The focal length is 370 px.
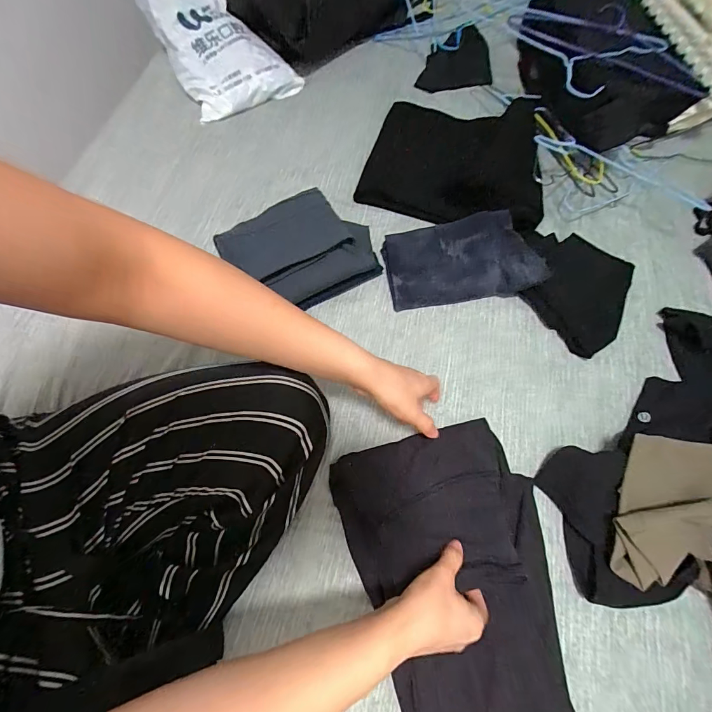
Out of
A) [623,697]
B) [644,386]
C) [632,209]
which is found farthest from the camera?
[632,209]

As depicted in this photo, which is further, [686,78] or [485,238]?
[686,78]

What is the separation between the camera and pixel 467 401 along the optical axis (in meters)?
0.514

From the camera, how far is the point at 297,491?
40.1cm

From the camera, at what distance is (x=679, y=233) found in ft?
2.090

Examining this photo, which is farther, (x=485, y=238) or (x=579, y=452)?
(x=485, y=238)

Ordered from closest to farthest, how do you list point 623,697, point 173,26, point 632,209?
point 623,697, point 632,209, point 173,26

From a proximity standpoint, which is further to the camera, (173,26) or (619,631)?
(173,26)

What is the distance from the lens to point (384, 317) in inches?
22.22

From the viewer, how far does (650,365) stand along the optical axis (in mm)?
532

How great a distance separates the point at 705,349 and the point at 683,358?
3.0 cm

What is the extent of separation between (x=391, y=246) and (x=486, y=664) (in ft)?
1.758

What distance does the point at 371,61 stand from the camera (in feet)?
2.707

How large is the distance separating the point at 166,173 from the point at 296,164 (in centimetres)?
24.4

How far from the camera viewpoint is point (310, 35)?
102.6cm

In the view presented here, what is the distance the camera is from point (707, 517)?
1.221 ft

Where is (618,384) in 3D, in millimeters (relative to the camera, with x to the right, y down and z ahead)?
(368, 41, 524)

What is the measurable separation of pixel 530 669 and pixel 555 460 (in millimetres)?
217

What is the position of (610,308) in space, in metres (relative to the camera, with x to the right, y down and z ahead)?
(0.376, -0.071, 0.552)

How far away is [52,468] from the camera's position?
0.364 m

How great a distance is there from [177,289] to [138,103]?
714mm

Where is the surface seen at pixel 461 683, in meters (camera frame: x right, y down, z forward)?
(0.105, 0.326, 0.372)

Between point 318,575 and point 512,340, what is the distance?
0.403 m
